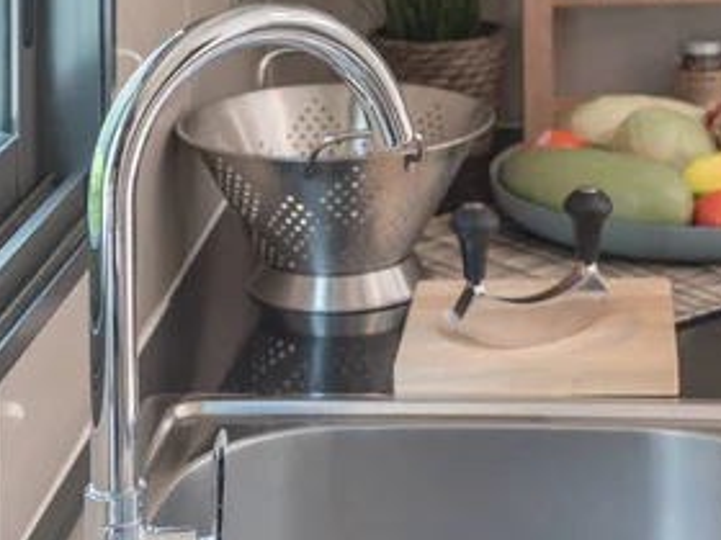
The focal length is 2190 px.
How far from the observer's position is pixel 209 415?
1.58 m

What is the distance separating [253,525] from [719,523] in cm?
32

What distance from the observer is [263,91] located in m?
2.03

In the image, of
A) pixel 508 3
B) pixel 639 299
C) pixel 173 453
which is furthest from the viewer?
pixel 508 3

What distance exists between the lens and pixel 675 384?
162 cm

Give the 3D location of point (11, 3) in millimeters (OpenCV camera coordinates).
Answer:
(-236, -180, 1486)

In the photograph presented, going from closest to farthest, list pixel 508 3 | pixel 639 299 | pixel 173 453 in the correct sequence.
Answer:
pixel 173 453 → pixel 639 299 → pixel 508 3

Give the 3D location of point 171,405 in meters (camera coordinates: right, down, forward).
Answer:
(-0.14, 0.10, 1.59)

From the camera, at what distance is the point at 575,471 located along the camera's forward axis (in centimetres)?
155

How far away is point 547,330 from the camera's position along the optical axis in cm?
173

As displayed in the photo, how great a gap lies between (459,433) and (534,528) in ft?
0.29

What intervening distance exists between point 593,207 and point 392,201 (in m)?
0.17

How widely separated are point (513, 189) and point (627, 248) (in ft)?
0.56

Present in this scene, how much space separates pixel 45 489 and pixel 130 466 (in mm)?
336

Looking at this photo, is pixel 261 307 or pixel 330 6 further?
pixel 330 6

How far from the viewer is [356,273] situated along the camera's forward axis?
185 centimetres

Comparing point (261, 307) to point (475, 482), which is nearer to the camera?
point (475, 482)

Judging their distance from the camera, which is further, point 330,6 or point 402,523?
point 330,6

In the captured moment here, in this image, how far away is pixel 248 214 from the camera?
1.82 metres

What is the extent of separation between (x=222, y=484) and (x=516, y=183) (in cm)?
106

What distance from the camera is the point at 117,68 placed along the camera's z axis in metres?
1.57

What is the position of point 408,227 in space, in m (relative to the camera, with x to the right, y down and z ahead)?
(0.04, -0.04, 1.83)

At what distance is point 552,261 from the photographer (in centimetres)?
201
